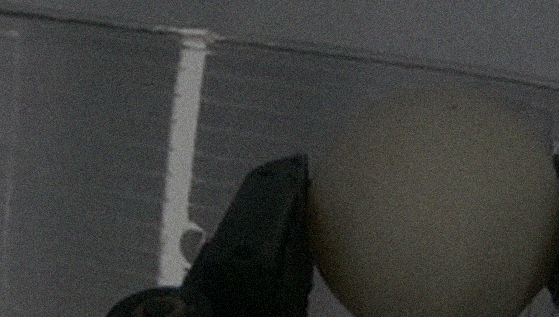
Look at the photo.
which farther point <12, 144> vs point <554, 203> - point <12, 144>
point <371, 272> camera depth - 76 mm
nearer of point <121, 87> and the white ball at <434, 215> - the white ball at <434, 215>
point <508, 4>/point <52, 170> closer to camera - point <508, 4>
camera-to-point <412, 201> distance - 74 mm
